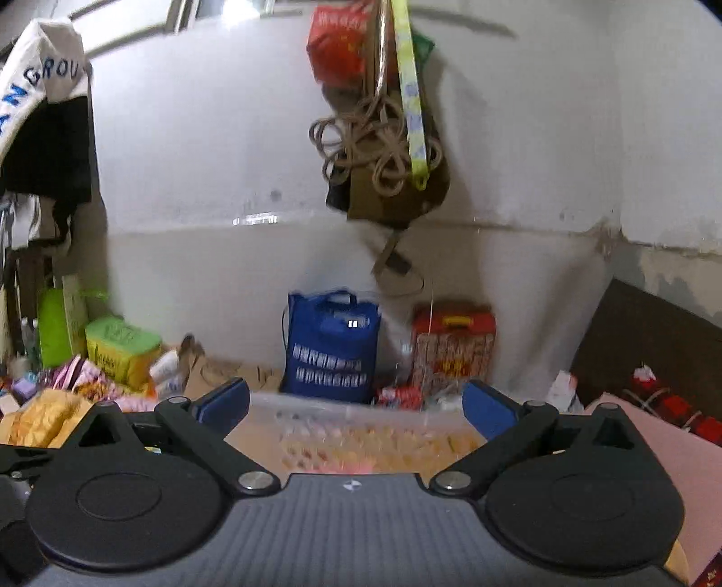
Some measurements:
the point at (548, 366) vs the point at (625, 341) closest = The point at (625, 341).
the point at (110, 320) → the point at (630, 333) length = 180.6cm.
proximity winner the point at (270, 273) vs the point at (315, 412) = The point at (315, 412).
